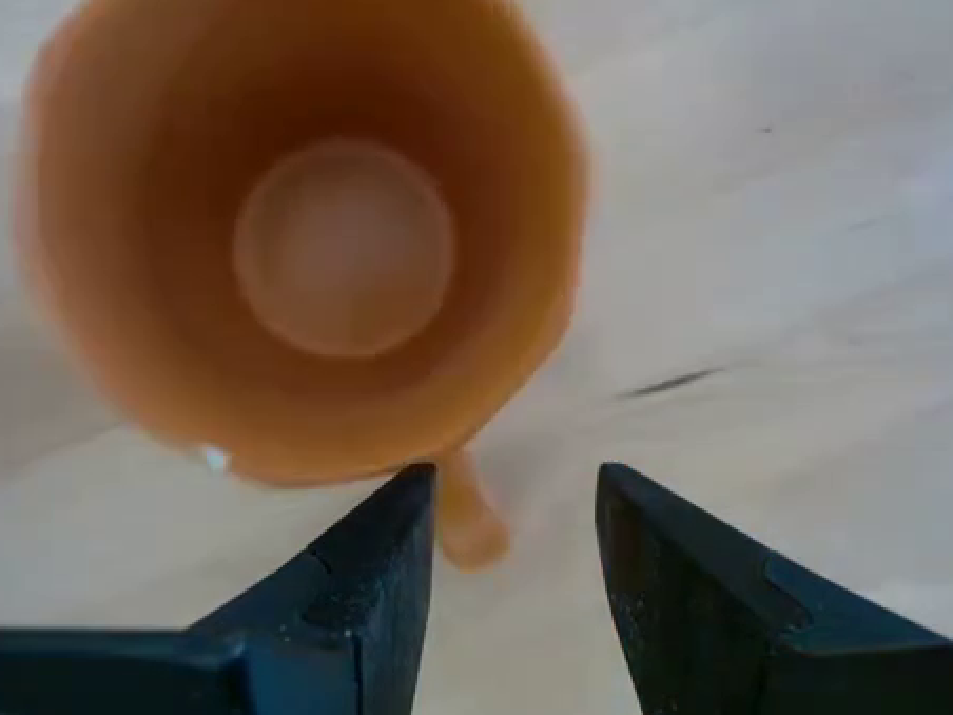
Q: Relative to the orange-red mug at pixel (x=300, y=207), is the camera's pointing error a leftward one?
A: No
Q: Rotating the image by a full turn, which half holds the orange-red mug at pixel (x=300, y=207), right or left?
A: Left
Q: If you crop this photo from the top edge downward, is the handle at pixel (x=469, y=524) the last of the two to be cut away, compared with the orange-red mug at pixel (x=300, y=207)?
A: Yes
